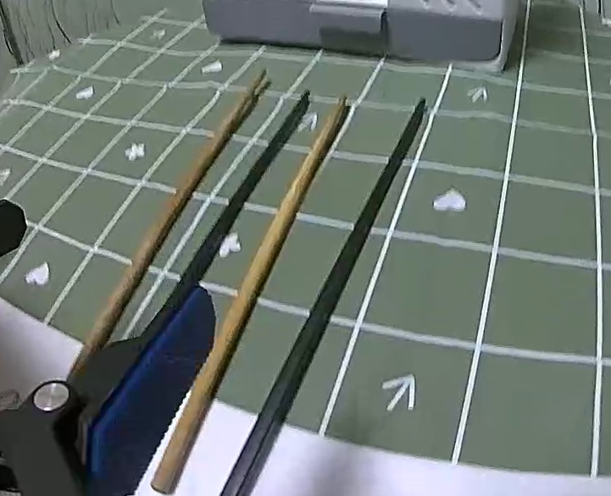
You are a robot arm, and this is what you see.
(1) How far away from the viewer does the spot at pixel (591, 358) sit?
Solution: roughly 17.8 cm
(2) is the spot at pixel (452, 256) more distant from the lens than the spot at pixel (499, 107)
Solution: no
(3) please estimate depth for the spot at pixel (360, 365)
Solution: roughly 19.9 cm
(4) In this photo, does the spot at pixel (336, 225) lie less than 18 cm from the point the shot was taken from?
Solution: no
